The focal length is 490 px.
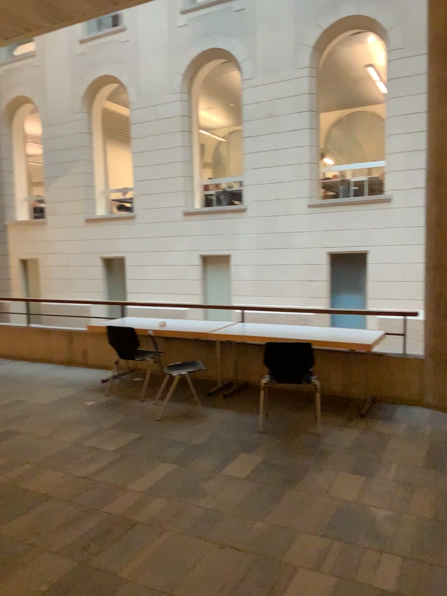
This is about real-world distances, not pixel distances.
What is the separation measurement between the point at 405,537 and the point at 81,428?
2903mm

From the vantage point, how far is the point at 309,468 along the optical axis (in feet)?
11.8

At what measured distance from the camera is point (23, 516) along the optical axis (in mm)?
2998

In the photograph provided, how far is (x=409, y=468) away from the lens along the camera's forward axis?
11.7 ft

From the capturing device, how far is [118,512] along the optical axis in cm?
303

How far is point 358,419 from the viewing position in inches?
181

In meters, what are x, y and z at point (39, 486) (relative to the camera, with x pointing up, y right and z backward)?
(-1.30, -1.26, -3.38)

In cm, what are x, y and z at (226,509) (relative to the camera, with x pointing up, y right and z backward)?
(-131, 1, -304)

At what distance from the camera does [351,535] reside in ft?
8.98

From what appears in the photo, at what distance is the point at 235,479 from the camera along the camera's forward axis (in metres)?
3.44

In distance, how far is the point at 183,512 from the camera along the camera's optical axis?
3021mm

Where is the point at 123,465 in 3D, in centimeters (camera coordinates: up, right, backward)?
(-127, -76, -369)

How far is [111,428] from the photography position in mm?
4488

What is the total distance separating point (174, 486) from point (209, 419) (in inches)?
54.5
